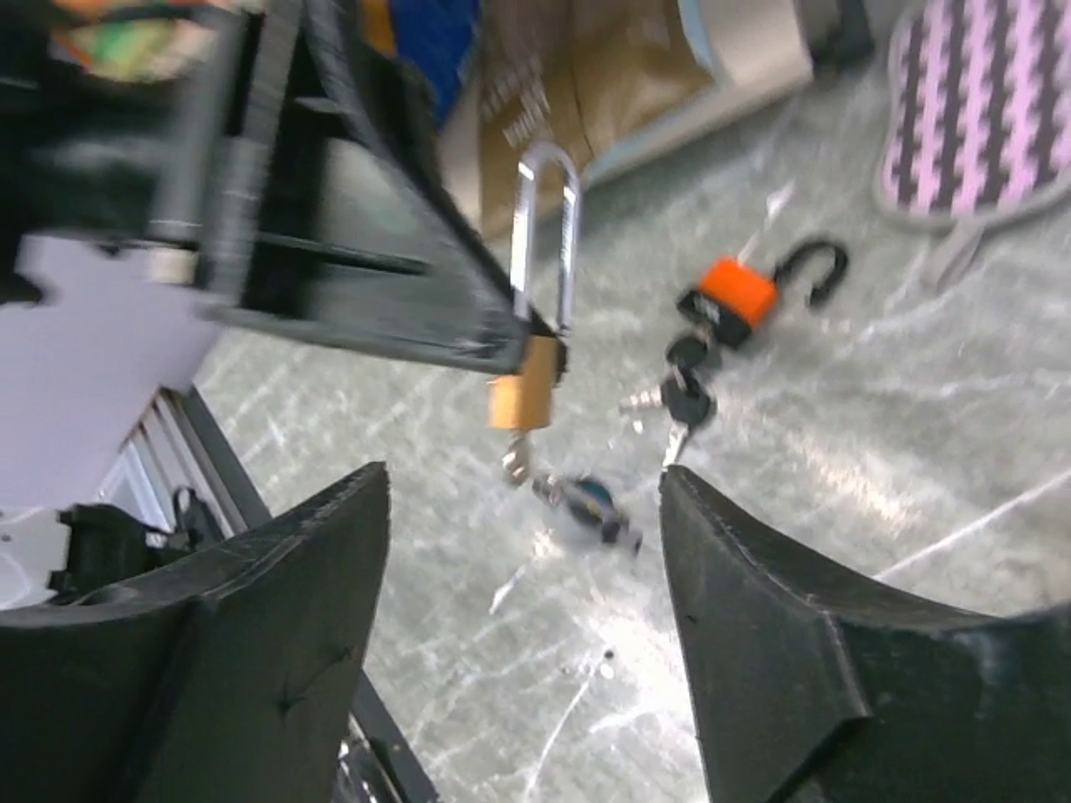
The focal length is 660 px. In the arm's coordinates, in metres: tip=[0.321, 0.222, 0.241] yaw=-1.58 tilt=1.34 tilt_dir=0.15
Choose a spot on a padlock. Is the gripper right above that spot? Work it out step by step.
Padlock: pixel (730, 301)
Going straight down, the gripper lands at: (799, 592)
Gap right in the image ≈ -0.009 m
Gap up in the image ≈ 0.159 m
Image right, in the arm's axes = (cos(yaw), sin(yaw)) = (cos(-1.58), sin(-1.58)) = (-0.009, -1.000)
Image up, in the arm's axes = (-sin(yaw), cos(yaw)) = (1.000, -0.009)
Move = gap right · image right + gap up · image up = -0.009 · (-0.009, -1.000) + 0.159 · (1.000, -0.009) = (0.159, 0.008) m
Goal = tip + move = (0.321, 0.222) + (0.159, 0.008) = (0.480, 0.230) m
Length of the move = √(0.159² + 0.008²) = 0.159 m
Lined up (within 0.02 m)? 0.159 ≥ 0.02, so no
